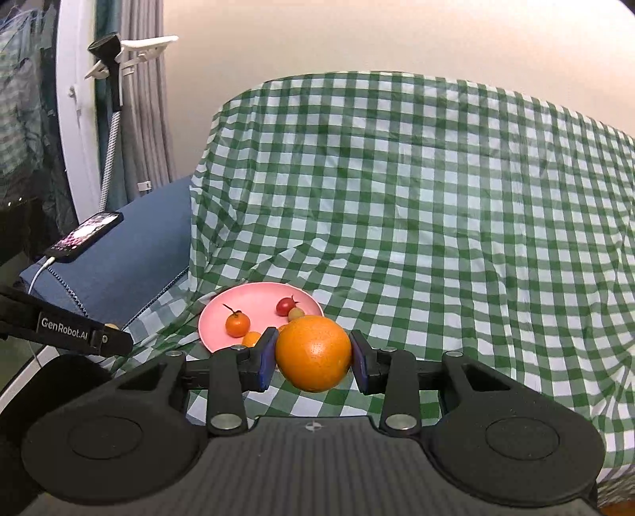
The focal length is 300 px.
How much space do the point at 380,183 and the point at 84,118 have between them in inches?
43.49

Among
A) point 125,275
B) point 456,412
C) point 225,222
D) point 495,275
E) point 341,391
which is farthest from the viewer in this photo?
point 225,222

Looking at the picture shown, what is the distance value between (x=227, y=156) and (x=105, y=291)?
0.485 metres

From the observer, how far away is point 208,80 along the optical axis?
89.6 cm

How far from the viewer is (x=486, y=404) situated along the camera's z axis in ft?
0.188

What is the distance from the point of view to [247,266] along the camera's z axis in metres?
0.622

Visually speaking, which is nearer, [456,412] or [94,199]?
[456,412]

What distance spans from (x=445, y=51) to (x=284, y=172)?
2.034ft

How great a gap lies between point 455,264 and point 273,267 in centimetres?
39.3

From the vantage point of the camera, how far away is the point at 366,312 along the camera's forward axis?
51.1 cm

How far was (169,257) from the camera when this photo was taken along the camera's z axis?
1.654ft

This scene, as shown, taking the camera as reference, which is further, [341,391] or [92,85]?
[92,85]

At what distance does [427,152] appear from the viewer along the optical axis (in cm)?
67.5

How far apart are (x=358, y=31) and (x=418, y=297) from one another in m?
0.796

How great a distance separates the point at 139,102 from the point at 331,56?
2.253 feet

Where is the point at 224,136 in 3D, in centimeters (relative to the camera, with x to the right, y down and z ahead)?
(-24.1, -34.5, 71.6)

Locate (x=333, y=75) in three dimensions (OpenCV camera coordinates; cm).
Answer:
(5.1, -52.2, 69.5)

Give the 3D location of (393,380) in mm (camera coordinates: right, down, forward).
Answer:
(22, 32, 78)

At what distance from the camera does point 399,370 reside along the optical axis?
0.273 ft

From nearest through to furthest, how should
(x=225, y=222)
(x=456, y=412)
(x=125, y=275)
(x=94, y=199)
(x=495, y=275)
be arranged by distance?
(x=456, y=412) → (x=125, y=275) → (x=495, y=275) → (x=225, y=222) → (x=94, y=199)

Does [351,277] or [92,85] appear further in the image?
[92,85]

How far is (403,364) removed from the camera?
3.41 inches

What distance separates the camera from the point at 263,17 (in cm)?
73.2
